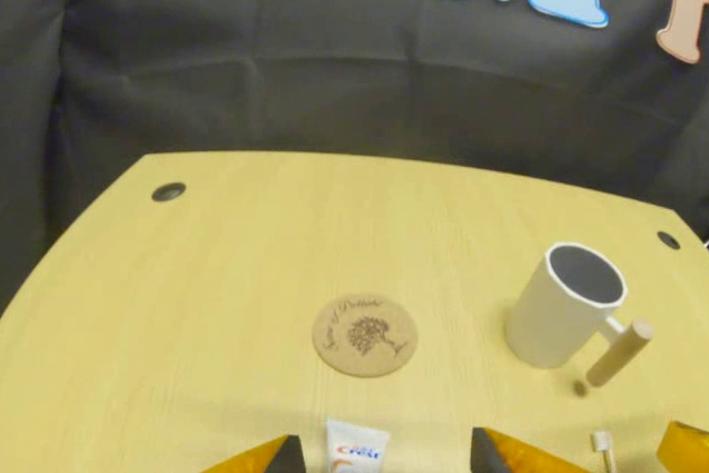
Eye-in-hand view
[INFO] the round cork coaster grip opening: 10 cm
[INFO] the round cork coaster distance from lens: 33 cm
